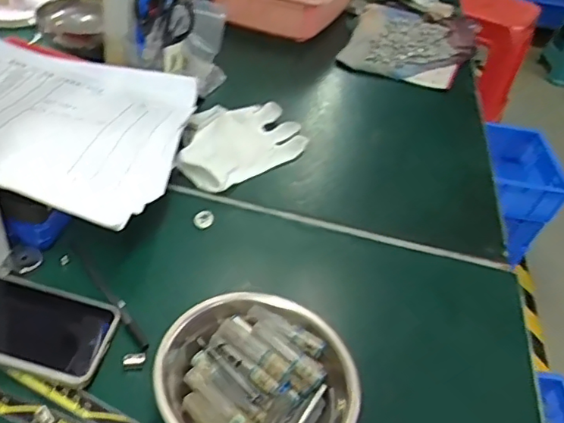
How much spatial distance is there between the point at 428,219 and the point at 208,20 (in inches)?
12.84

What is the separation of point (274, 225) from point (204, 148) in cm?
10.8

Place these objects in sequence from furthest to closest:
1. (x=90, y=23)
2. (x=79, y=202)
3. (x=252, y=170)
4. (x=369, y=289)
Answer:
(x=90, y=23), (x=252, y=170), (x=369, y=289), (x=79, y=202)

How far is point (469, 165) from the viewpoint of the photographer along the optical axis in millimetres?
643

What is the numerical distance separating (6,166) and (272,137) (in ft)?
1.01

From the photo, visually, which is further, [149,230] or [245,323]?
[149,230]

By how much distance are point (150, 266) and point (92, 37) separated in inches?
14.75

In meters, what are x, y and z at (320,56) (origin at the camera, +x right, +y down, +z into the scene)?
(0.054, -0.238, 0.847)

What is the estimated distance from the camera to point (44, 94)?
20.56 inches

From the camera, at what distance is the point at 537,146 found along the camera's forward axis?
1.68 m

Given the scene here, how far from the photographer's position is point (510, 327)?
0.47 meters

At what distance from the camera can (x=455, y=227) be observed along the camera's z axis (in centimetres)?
58.9

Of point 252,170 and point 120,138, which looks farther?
point 252,170

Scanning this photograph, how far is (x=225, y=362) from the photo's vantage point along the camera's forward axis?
1.185ft

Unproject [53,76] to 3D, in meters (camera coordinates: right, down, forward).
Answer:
(-0.244, -0.144, 0.545)

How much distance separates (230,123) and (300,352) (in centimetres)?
31.0

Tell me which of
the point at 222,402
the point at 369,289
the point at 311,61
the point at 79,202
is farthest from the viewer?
the point at 311,61

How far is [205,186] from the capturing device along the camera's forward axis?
1.774ft

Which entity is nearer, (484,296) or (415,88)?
(484,296)

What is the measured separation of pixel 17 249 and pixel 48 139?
0.10m

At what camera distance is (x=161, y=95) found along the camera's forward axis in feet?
1.86

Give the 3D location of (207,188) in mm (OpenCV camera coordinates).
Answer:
(-77, -23, 539)
